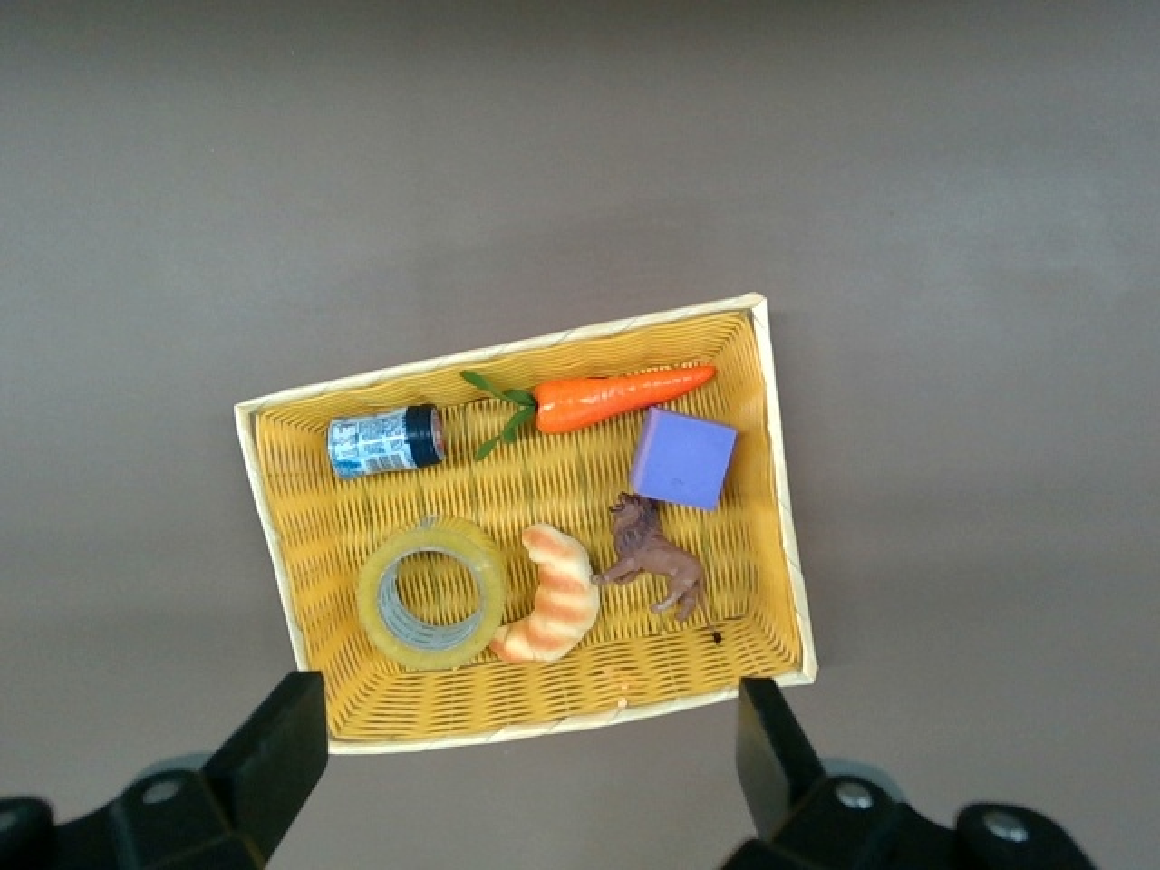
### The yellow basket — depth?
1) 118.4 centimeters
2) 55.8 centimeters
2

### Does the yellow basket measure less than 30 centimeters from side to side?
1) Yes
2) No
2

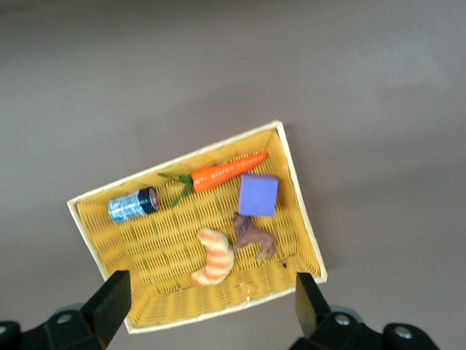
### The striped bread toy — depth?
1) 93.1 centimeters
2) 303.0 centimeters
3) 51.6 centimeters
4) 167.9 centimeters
3

